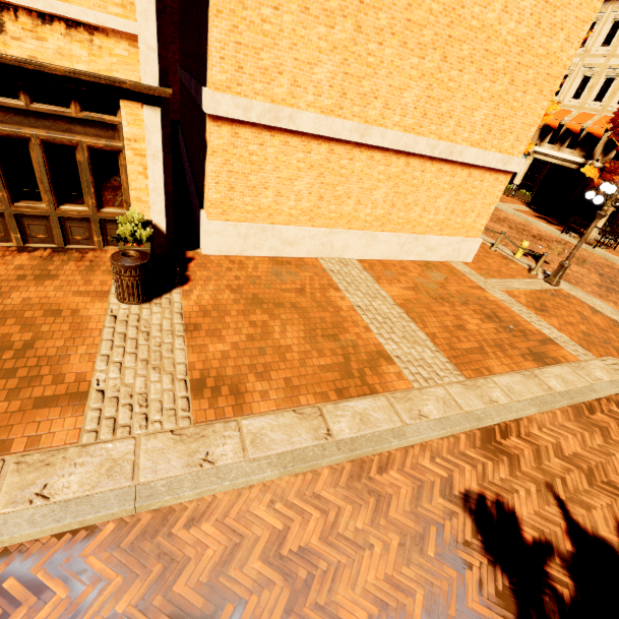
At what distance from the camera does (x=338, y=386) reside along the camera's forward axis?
5.47 m

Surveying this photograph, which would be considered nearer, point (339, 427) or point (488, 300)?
point (339, 427)

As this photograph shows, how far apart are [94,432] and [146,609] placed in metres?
1.99

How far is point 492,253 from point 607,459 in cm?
941

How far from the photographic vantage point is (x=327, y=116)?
734 centimetres

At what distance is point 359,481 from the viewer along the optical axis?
432 cm

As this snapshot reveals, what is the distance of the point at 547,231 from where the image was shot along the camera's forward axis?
19.4 m

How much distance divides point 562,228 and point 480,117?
16403mm

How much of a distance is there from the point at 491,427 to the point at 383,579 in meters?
3.27

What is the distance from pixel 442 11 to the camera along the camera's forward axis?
698 cm

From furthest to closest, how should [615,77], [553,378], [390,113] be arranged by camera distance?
[615,77] → [390,113] → [553,378]

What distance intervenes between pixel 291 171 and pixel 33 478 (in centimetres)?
723

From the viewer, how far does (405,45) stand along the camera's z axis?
23.3 feet

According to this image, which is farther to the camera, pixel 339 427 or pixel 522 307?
pixel 522 307

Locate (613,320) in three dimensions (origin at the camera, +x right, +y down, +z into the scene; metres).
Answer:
(9.76, 0.36, 10.43)

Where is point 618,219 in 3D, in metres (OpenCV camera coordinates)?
(20.54, -6.02, 21.62)

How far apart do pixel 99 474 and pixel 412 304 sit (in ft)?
23.4

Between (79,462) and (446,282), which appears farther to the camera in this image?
(446,282)

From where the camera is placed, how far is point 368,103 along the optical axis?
298 inches

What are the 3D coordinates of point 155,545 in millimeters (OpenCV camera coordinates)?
(-1582, 2412, 3320)

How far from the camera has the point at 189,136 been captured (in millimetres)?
12300

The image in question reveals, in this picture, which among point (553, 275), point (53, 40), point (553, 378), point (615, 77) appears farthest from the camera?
point (615, 77)

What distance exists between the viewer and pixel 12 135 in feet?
19.5
